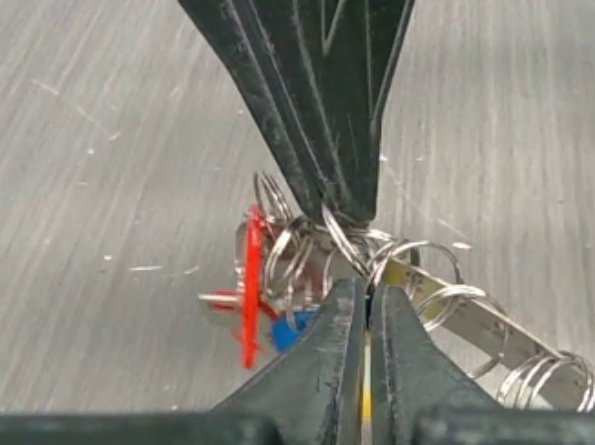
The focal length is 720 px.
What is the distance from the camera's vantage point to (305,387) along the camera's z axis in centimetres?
8.9

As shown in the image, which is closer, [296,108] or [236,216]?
[296,108]

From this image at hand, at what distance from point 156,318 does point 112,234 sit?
0.07 m

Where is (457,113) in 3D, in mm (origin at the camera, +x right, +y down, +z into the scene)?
(98, -66, 430)

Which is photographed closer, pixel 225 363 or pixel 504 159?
pixel 225 363

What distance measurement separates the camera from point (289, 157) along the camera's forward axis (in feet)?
0.52

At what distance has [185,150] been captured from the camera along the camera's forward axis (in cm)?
45.2

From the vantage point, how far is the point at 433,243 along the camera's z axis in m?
0.37

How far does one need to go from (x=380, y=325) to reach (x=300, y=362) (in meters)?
0.02

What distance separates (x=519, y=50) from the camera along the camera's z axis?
0.45 metres

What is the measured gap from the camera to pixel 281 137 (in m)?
0.16

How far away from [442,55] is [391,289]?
0.36m

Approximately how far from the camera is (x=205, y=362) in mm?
361

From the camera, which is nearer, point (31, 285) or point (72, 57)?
point (31, 285)

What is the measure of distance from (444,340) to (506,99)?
170 mm

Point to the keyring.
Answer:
(517, 363)

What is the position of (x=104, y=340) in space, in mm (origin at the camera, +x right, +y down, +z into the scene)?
(-98, 60, 379)

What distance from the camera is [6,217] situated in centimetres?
44.4
